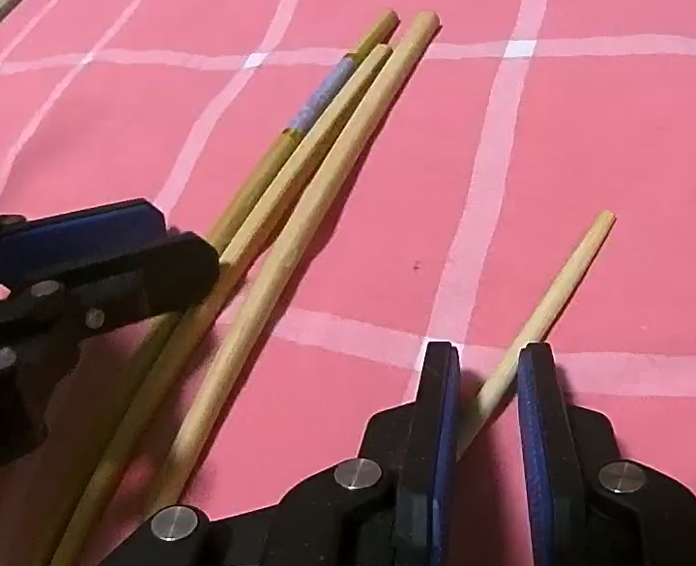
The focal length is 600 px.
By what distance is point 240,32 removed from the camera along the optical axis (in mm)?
235

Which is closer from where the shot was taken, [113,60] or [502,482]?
[502,482]

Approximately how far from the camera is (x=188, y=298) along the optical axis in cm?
15.2

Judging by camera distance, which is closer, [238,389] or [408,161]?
[238,389]

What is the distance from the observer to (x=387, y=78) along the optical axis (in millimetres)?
182

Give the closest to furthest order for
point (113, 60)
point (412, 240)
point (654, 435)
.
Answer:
point (654, 435) < point (412, 240) < point (113, 60)

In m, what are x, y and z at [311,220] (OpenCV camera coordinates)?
(-0.010, -0.017, 0.162)

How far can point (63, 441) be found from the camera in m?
0.154

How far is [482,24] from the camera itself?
186 mm

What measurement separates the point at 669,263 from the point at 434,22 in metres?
0.121

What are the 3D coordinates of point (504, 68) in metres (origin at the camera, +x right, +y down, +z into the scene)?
(0.047, -0.067, 0.172)

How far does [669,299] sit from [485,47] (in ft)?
0.345

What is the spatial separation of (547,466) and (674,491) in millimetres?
18

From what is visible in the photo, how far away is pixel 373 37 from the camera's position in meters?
0.200

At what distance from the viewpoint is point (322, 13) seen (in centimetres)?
22.3

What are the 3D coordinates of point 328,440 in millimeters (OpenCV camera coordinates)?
(-5, 35, 131)

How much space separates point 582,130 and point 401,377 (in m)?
0.084

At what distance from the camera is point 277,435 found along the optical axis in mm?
135

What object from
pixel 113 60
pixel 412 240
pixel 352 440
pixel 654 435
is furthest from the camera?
pixel 113 60

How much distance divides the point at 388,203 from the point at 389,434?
0.078 m

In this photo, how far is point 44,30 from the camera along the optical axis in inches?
12.30

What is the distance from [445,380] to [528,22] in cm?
13.4
